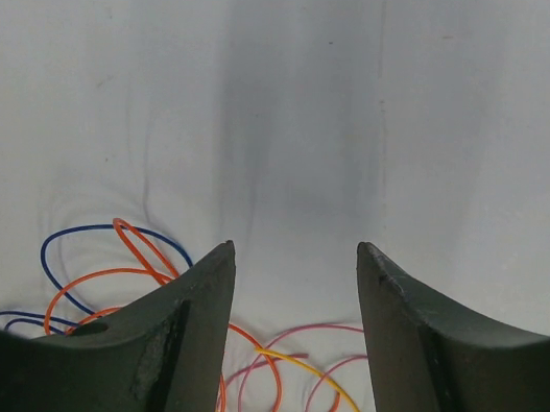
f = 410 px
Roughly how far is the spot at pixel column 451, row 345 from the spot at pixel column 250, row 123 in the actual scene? 12.6 cm.
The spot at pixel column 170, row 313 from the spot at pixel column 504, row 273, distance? 13.8 cm.
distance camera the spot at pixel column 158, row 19 16.4 cm.
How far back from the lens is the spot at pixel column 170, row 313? 8.6 cm.
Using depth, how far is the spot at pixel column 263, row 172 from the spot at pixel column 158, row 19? 7.4 cm.
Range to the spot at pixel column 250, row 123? 16.7 cm.
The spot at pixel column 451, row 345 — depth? 5.9 cm.
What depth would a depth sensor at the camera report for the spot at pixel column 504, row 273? 16.1 cm.
